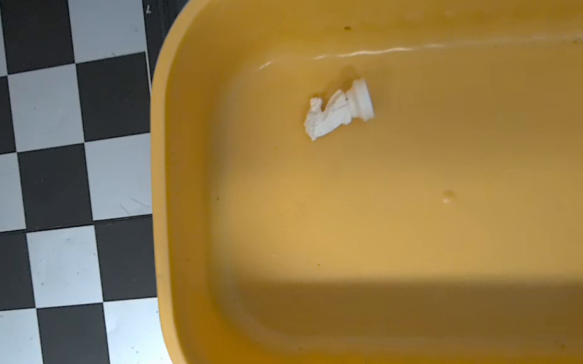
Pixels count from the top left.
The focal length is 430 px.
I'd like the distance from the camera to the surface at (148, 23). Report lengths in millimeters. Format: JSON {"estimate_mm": 197}
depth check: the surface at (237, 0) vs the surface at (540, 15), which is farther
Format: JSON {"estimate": "surface at (540, 15)"}
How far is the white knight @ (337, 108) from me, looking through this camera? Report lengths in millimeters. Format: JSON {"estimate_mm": 203}
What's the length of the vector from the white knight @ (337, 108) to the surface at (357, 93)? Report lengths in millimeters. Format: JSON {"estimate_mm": 11}
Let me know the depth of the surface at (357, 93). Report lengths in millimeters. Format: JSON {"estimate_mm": 198}
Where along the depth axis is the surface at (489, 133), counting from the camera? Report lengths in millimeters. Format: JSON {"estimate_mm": 214}
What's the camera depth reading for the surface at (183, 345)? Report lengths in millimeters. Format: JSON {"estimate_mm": 148}
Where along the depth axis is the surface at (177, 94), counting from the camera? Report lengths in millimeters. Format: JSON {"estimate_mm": 159}
